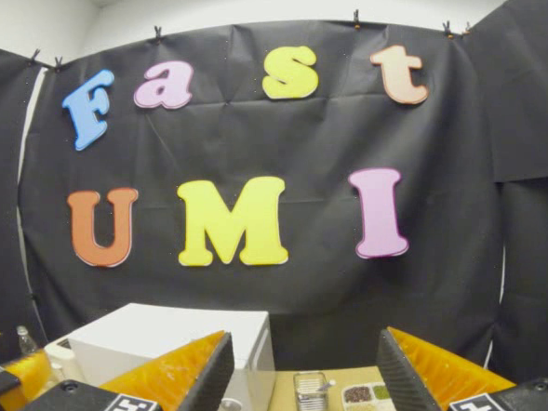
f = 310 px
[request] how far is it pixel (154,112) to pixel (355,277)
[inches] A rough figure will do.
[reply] 37 in.
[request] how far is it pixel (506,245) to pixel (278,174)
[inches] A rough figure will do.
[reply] 32 in.
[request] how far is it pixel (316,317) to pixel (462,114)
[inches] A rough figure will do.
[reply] 36 in.
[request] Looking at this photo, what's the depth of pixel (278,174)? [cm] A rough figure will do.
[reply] 94 cm.
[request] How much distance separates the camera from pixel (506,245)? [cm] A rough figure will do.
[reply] 74 cm.
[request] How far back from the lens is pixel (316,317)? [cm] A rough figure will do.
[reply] 87 cm.
